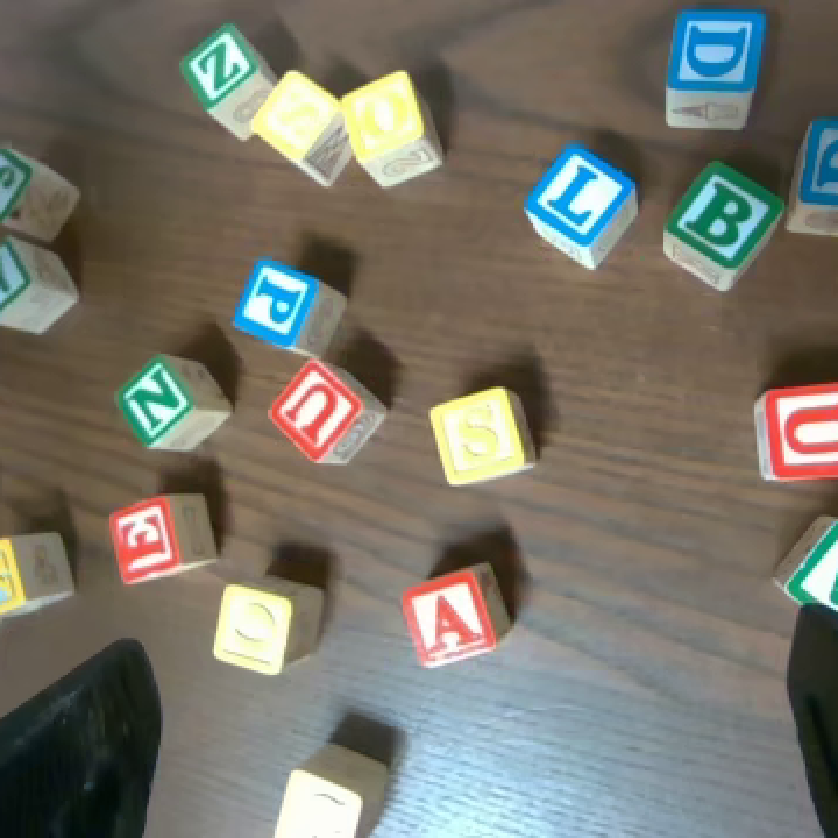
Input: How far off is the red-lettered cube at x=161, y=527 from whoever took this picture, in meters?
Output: 0.309
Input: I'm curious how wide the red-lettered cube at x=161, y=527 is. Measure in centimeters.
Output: 4.0
